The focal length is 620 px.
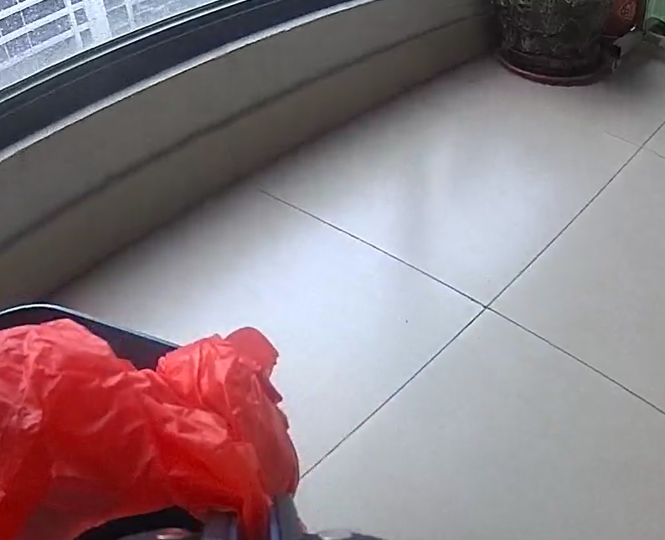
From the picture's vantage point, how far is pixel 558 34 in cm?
122.9

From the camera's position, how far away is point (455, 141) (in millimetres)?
1066

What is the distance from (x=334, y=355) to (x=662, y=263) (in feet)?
1.66

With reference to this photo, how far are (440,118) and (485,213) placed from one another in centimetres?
31.2

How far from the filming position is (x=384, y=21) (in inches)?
43.59

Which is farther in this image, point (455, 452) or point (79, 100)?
point (79, 100)

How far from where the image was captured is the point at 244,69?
91.6cm

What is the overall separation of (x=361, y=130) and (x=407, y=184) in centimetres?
19.6

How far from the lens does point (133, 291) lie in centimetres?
79.5

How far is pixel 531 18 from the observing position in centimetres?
122.4

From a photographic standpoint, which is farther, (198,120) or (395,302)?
(198,120)

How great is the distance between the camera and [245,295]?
2.545ft

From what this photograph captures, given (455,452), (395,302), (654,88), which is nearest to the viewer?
(455,452)

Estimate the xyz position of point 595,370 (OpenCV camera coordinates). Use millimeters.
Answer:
(304, 105, 660)

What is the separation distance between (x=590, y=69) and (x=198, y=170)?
3.133 ft

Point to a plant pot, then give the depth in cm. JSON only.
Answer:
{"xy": [553, 9], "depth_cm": 118.9}

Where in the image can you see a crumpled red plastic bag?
[100,428]

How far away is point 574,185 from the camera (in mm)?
956

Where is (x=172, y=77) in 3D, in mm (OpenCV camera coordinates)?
(-217, -278, 828)
